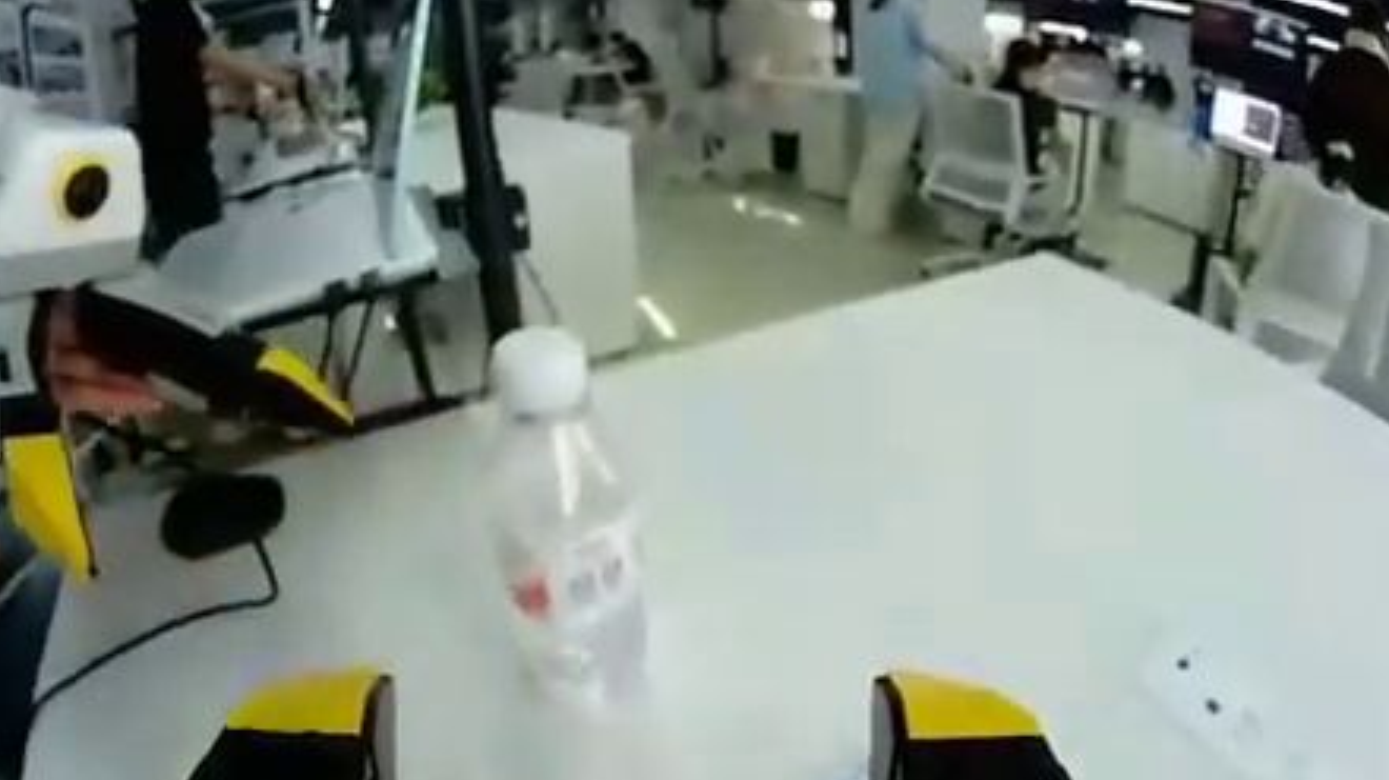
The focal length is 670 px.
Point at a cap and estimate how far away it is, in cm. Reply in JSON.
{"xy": [541, 361], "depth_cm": 21.8}
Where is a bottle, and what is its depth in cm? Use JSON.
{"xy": [563, 513], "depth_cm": 23.2}
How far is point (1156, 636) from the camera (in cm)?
26.3
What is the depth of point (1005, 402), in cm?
49.1
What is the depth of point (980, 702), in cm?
8.1
